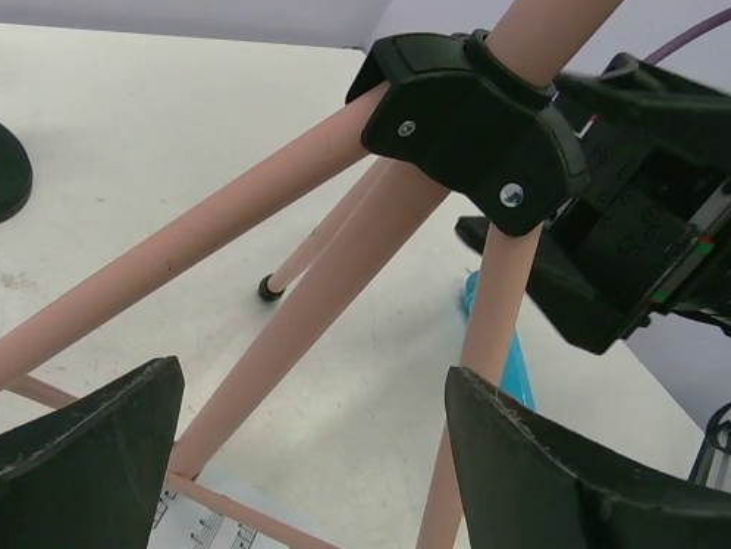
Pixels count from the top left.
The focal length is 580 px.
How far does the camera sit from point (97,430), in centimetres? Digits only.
9.6

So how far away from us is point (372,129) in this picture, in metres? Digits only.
0.139

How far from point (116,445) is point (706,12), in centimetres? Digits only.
77.4

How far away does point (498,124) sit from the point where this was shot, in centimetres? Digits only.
14.5

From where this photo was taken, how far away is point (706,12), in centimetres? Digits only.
67.0

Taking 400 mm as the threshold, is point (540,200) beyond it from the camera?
nope

